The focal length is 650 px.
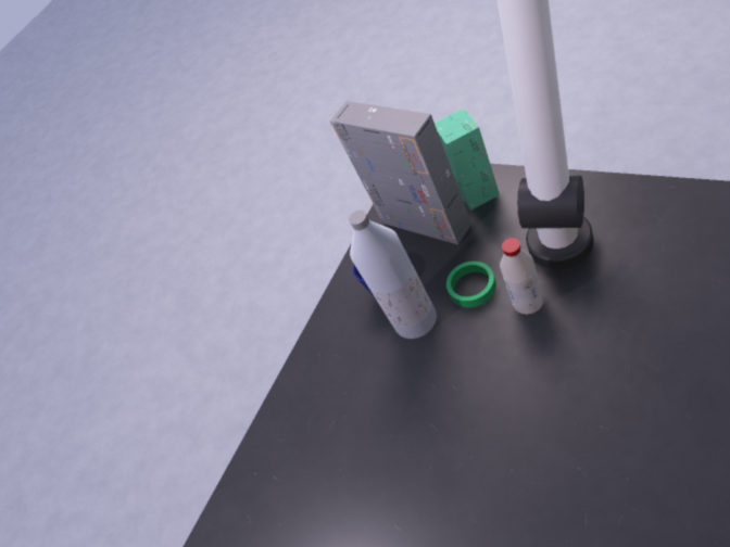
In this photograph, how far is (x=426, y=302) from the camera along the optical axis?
47.94 inches

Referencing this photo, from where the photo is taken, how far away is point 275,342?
2.238m

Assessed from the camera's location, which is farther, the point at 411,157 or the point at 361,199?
the point at 361,199

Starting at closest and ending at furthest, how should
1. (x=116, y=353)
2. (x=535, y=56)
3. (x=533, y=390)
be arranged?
(x=535, y=56), (x=533, y=390), (x=116, y=353)

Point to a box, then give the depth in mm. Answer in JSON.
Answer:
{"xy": [467, 157], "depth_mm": 1299}

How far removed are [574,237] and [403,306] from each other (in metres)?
0.346

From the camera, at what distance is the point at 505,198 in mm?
1387

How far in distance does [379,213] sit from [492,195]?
0.814 ft

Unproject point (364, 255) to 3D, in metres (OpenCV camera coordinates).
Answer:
(0.000, -0.030, 1.084)

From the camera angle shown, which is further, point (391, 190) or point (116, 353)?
point (116, 353)

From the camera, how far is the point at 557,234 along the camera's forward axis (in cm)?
118.8

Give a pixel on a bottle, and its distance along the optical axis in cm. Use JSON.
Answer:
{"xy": [391, 277], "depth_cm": 111.5}

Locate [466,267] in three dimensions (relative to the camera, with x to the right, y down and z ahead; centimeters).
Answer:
(20.2, -1.2, 129.1)

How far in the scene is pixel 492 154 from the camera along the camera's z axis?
2397mm

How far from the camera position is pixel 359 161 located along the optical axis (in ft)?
4.300

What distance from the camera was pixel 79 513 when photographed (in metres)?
2.108

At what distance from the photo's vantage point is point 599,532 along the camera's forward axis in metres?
0.940

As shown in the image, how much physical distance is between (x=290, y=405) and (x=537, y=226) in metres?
0.577

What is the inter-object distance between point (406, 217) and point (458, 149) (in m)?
0.193
